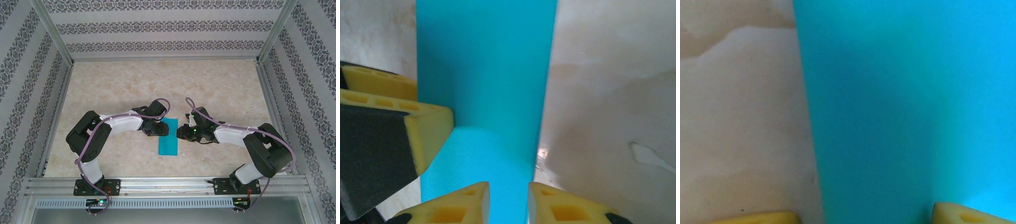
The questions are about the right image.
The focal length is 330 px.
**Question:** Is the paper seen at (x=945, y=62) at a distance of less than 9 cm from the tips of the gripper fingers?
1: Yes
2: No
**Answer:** 1

